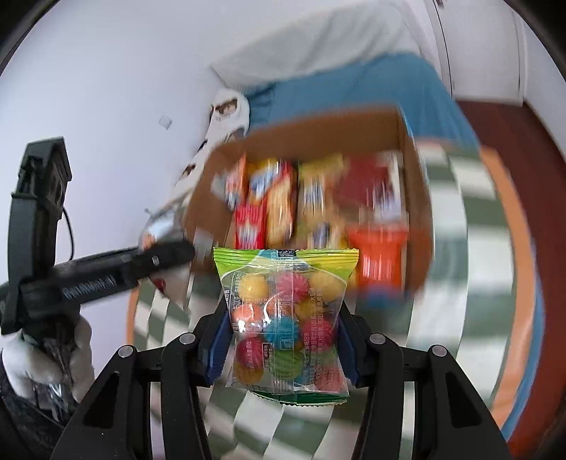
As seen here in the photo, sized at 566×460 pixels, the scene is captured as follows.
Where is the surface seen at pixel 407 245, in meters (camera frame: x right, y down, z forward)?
(0.163, 0.006, 0.252)

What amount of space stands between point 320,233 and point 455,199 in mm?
225

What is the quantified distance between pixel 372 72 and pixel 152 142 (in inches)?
54.85

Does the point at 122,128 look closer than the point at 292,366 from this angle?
No

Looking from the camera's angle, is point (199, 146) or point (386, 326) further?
point (199, 146)

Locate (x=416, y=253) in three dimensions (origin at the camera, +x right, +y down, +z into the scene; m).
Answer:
(0.156, 0.016, 0.221)

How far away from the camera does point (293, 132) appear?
33.7 centimetres

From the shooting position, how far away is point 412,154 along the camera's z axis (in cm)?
22.7

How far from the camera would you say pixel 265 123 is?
1.22 m

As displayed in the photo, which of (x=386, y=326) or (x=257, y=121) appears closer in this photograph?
(x=386, y=326)

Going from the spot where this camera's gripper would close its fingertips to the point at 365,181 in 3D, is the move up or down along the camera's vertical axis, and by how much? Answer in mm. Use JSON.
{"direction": "up", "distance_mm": 122}

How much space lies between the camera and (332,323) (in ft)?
0.32

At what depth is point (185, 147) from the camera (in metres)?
1.24

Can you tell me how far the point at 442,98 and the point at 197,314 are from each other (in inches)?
48.66

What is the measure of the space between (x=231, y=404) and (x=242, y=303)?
36.1cm

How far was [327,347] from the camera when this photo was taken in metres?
0.09

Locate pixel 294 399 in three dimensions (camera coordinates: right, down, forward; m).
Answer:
(0.006, 0.078, 0.086)

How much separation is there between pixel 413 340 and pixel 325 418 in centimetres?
17.7

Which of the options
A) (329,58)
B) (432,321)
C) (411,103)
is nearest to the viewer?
(432,321)

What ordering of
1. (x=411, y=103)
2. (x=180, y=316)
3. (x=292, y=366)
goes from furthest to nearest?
(x=411, y=103) → (x=180, y=316) → (x=292, y=366)

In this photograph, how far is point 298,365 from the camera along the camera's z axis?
0.09 meters

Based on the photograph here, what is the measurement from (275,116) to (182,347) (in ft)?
4.52

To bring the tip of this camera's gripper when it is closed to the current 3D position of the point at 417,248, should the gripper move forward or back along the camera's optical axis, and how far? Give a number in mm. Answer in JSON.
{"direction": "forward", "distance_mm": 91}

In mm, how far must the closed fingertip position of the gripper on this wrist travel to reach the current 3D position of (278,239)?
222

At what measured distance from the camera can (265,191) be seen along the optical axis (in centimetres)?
36.9

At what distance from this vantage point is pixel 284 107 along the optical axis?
1190 mm

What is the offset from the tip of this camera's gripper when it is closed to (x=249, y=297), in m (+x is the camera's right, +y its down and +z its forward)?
(-0.018, -0.008, -0.025)
